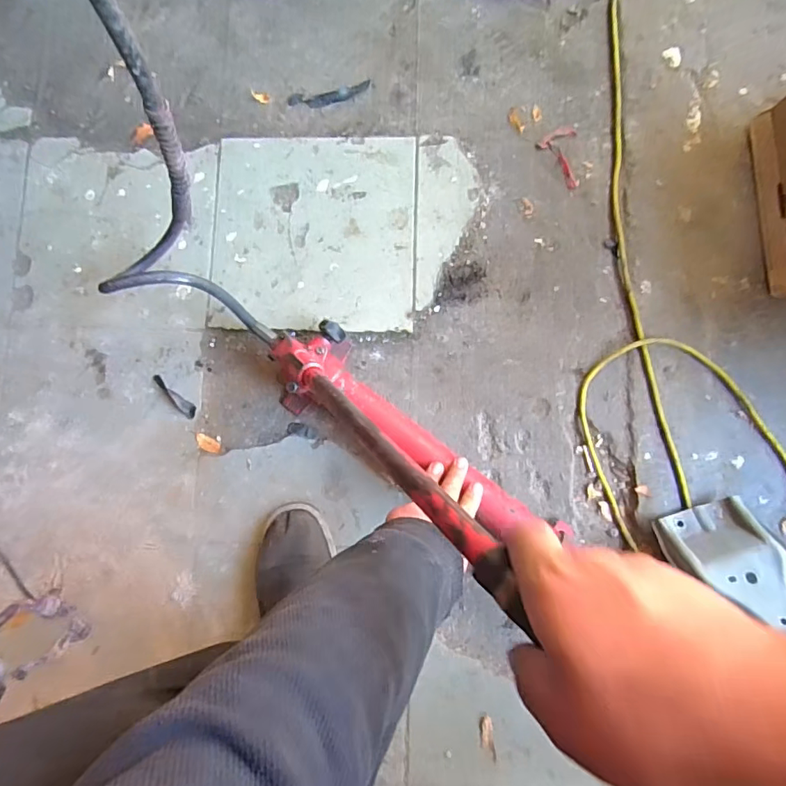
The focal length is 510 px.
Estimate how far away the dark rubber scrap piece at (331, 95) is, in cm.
79.1
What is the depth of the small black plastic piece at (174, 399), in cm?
73.7
